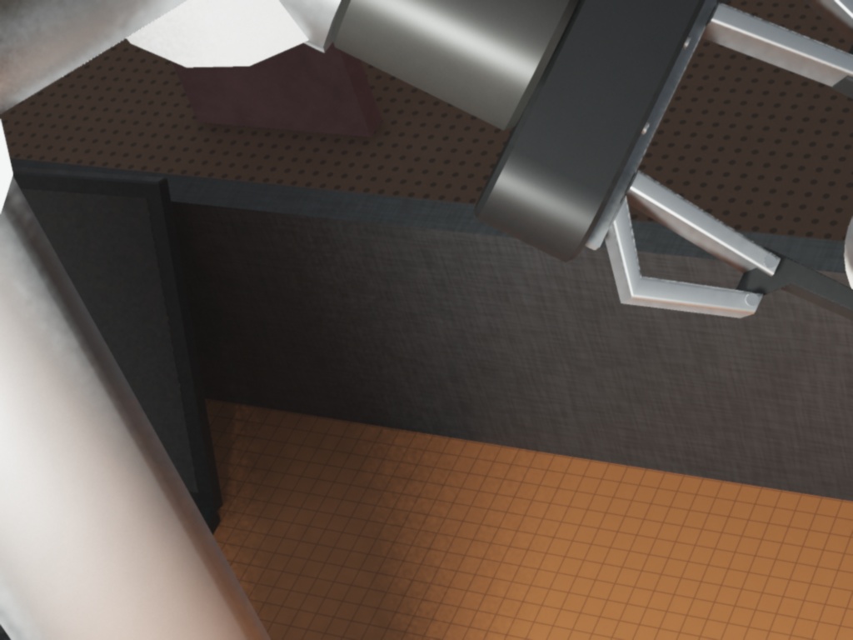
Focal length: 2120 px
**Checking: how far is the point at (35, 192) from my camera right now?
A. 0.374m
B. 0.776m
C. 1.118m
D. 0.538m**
C.

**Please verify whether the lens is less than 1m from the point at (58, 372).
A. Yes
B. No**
A.

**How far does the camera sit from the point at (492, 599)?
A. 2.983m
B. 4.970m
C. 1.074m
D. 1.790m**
C.

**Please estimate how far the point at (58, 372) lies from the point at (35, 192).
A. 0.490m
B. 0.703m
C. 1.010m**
A.

